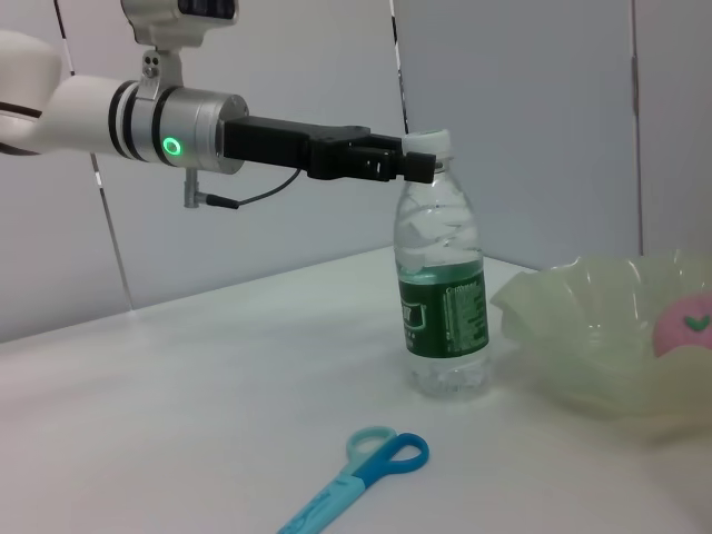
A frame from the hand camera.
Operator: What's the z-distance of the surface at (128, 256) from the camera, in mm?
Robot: The camera is 817 millimetres from the surface at (128, 256).
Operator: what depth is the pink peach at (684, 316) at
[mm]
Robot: Approximately 448 millimetres.
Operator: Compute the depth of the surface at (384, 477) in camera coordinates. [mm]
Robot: Somewhere near 390 millimetres.
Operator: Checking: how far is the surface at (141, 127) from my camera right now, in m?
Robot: Roughly 0.47 metres.
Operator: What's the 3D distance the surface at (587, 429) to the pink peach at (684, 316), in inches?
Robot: About 4 inches, straight-line.
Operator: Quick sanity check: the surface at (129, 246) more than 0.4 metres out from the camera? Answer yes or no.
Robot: yes
